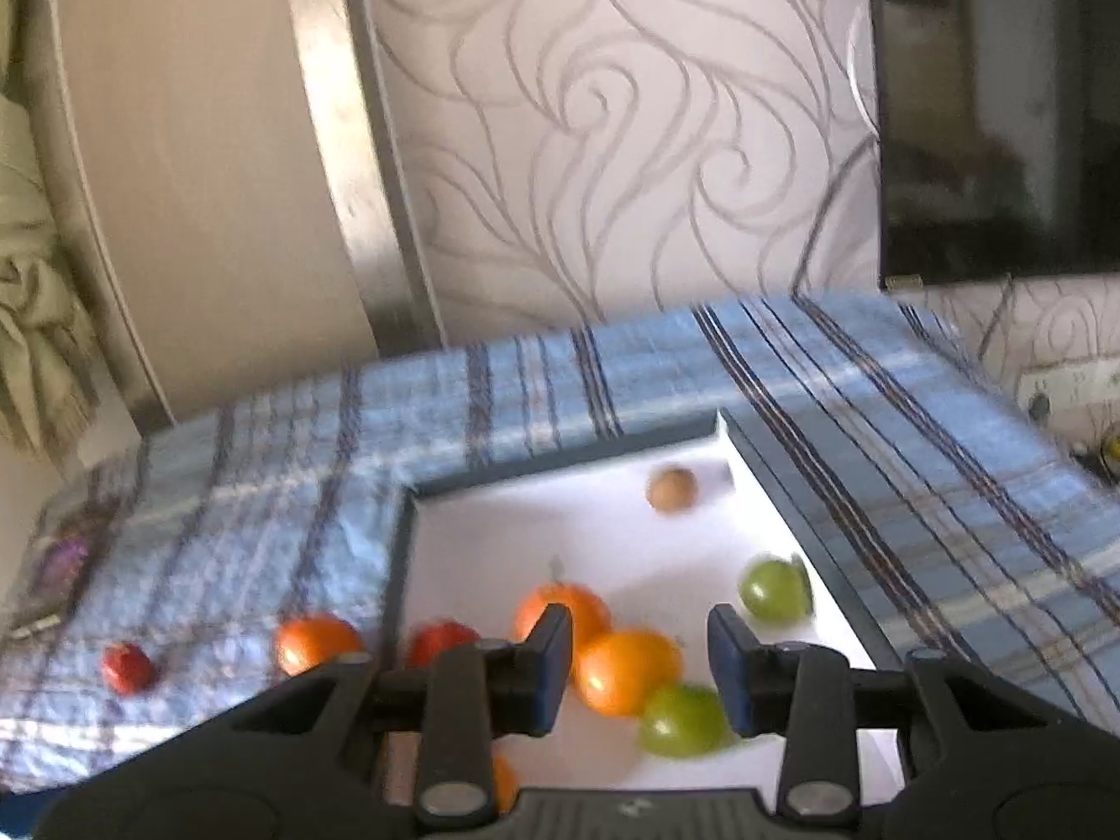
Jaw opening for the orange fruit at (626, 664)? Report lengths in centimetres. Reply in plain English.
Maybe 3.7 centimetres.
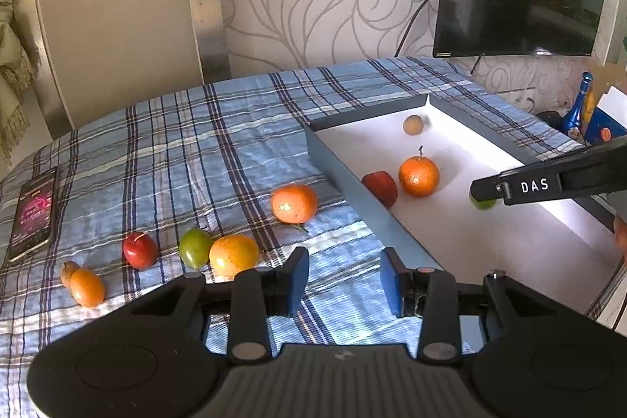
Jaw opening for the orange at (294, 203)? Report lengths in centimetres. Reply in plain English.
Maybe 3.9 centimetres.
